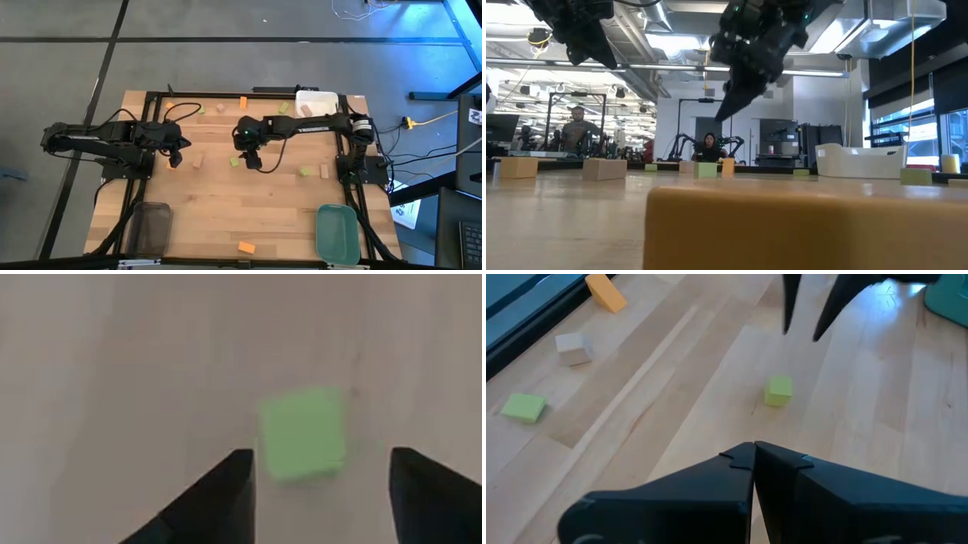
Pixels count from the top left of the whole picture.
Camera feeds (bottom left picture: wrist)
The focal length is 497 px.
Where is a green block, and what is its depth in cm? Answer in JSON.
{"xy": [302, 435], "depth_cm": 20.4}
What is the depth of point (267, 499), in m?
0.203
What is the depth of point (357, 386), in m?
0.214
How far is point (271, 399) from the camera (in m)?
0.213
